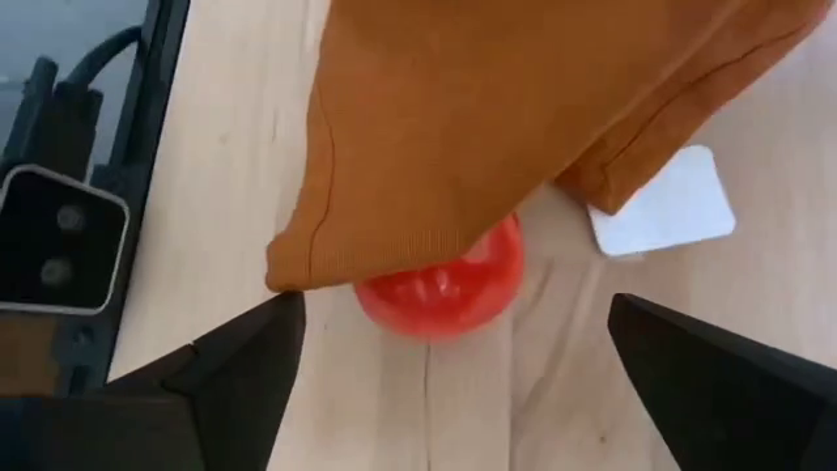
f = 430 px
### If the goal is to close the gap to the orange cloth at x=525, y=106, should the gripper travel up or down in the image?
Up

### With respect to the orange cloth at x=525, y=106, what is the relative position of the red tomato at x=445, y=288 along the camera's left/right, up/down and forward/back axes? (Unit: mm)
Left by 14 mm, down by 39 mm, forward by 29 mm

